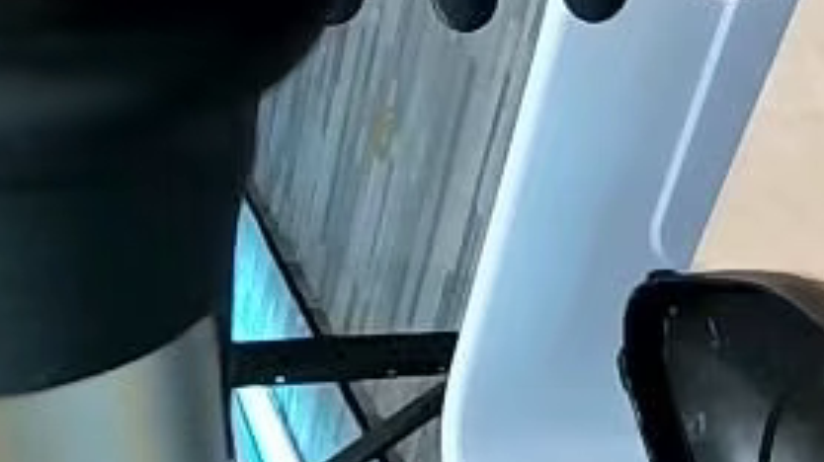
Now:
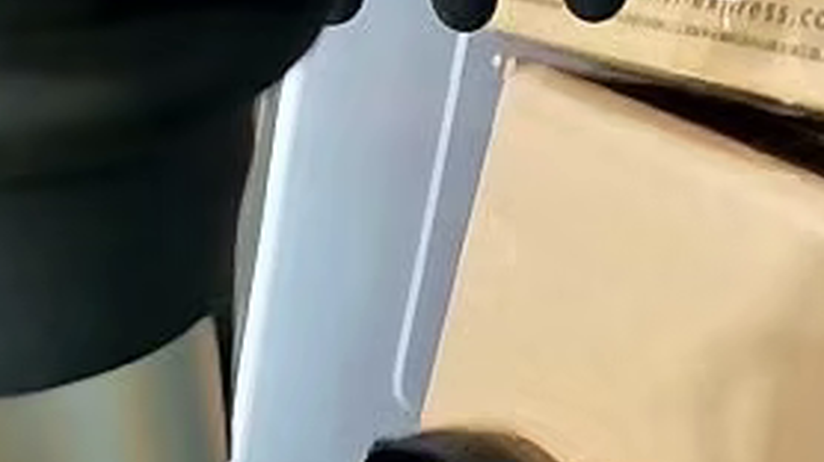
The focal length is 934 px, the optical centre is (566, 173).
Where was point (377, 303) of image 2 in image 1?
[649, 139]
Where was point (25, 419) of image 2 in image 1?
on the gripper
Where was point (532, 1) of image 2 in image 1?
out of view
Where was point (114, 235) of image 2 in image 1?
on the gripper
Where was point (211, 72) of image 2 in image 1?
on the gripper
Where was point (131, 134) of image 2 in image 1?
on the gripper
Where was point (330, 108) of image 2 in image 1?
out of view
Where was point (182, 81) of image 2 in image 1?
on the gripper
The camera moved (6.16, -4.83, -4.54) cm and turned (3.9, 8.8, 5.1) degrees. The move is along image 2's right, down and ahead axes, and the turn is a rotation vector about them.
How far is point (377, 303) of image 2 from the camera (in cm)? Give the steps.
Match in image 1: (649, 139)
Lens distortion: small
Corrected for the turn = (649, 139) rotated by (-3.9, -8.8, -5.1) degrees = (505, 202)
Disparity in x = 505 − 377 = 128 px
Pixels from centre = 505 − 566 = -61 px
Depth = (focal length × move right − pixels from centre × move ahead) ÷ disparity = (934 × 6.16 − (-61) × (-4.54)) ÷ 128 = (5753.44 − 276.94) ÷ 128 = 5476.5 ÷ 128 = 42.8 cm
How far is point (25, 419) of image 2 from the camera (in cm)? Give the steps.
Match in image 1: it moves with the camera, so can't triangulate
Estimated depth ≈ 6.2 cm
